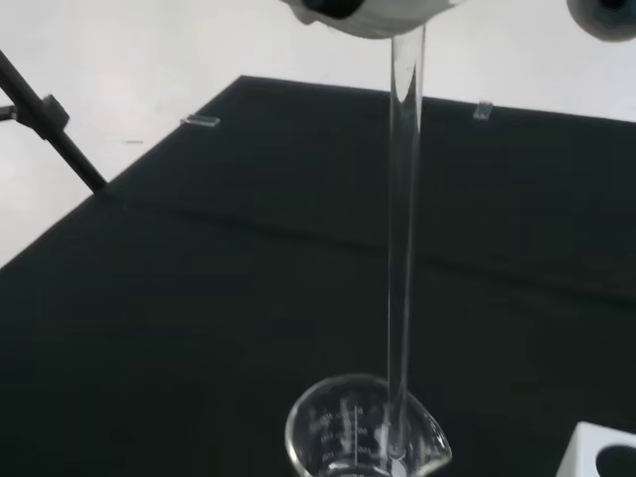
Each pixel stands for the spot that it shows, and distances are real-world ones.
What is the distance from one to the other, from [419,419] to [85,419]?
0.235 meters

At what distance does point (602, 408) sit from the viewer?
15.79 inches

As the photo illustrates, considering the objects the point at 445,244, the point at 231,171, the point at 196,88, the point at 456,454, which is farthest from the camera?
the point at 196,88

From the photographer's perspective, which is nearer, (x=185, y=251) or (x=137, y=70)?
(x=185, y=251)

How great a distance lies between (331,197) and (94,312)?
252 mm

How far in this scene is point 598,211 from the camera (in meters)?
0.583

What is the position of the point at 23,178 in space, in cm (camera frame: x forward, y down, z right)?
(174.8, -17.4, -84.8)

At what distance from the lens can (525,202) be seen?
0.598 metres

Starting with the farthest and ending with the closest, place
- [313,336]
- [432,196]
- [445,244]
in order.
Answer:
[432,196] → [445,244] → [313,336]

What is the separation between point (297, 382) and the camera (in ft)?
1.394

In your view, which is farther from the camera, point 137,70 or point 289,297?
point 137,70

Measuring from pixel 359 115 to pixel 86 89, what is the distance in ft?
6.327

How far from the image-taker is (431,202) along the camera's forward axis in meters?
0.603

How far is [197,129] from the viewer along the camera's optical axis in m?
0.747

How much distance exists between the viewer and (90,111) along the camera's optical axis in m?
2.226

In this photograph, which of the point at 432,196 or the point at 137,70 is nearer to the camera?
the point at 432,196

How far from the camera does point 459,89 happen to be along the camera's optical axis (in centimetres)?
179.9

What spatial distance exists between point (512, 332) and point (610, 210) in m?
0.206

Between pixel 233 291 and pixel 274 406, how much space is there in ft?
0.409

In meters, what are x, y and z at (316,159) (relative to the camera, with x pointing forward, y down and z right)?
(0.679, -0.090, -0.005)

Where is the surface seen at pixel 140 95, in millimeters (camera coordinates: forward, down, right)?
(2319, -546, -684)

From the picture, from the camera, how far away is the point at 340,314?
18.84 inches

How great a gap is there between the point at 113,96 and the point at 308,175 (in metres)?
1.899
